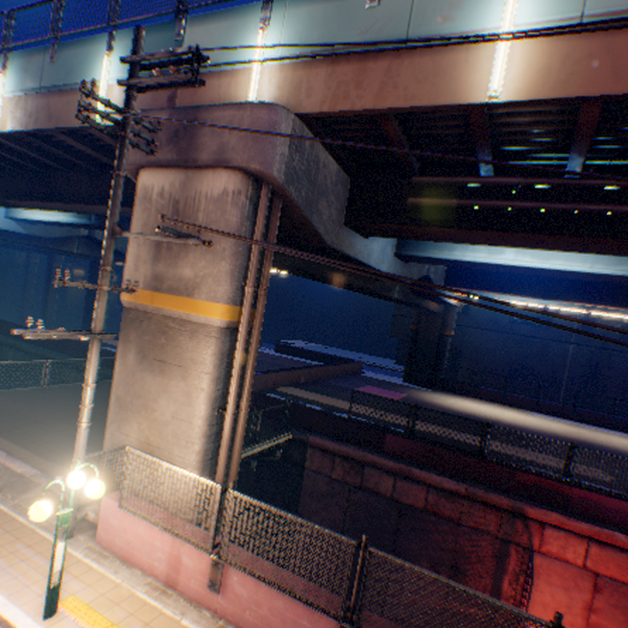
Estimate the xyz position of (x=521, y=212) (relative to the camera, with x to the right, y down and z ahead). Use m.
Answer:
(4.81, -2.37, 11.03)

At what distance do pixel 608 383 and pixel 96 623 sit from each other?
48.2m

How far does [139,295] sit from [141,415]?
280 cm

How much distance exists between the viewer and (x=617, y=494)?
46.9ft

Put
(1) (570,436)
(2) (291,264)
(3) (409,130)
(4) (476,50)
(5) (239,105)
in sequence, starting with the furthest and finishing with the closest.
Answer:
(1) (570,436)
(2) (291,264)
(3) (409,130)
(5) (239,105)
(4) (476,50)

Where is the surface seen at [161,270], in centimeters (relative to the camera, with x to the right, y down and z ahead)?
(-350, -99, 1009)

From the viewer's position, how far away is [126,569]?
7967mm

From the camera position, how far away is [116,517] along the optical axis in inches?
330

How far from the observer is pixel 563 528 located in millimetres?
14578

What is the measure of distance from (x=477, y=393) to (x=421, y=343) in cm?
576

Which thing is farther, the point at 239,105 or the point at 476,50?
the point at 239,105

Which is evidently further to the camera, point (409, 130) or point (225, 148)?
point (409, 130)

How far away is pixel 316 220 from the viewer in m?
11.3

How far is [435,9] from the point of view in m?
8.57

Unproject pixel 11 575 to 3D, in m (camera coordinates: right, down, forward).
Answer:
(-5.18, 4.47, 7.27)

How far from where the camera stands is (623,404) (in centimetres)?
4217

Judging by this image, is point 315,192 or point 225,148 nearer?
point 225,148

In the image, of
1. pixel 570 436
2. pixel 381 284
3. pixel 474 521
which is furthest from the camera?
pixel 570 436

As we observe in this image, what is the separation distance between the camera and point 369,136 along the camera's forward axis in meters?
10.7

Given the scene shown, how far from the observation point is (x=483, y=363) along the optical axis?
46.6 metres

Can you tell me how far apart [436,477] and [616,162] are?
430 inches

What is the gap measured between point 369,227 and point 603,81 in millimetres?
6541

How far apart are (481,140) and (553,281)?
18.8 meters
